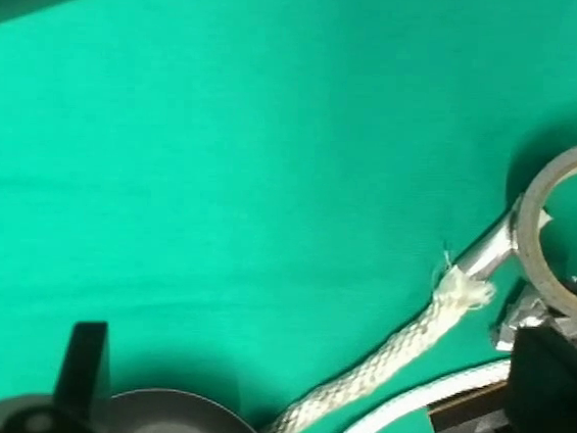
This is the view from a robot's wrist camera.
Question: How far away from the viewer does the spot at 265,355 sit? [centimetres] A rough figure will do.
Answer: Maybe 52 centimeters.

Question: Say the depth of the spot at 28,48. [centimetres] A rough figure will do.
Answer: Looks like 42 centimeters.

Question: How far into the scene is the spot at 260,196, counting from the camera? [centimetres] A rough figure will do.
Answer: 47 centimeters or so.

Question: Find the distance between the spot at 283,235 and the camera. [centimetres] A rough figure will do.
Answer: Close to 49 centimeters.

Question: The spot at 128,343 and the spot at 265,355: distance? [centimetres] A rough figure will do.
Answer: About 10 centimeters, straight-line.

